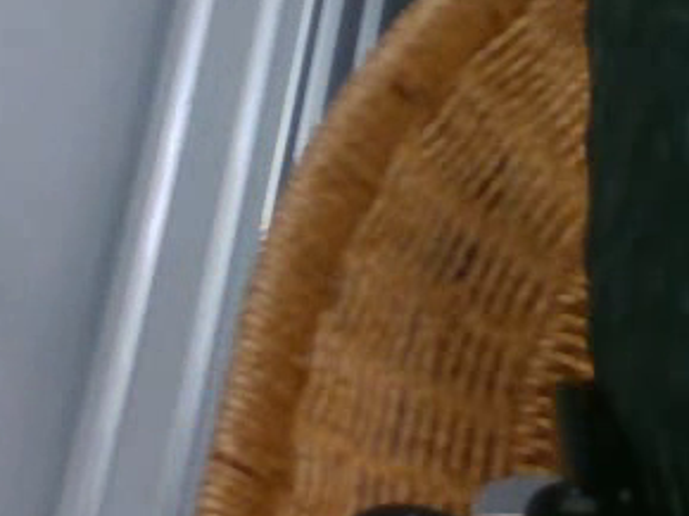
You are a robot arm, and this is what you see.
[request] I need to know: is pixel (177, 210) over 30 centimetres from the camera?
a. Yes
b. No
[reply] a.
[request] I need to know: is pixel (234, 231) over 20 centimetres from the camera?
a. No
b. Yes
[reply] b.
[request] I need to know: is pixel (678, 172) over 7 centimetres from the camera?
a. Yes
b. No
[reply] a.
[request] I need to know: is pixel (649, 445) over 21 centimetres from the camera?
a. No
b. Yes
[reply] a.
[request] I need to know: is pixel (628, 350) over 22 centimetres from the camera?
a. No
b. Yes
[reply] a.
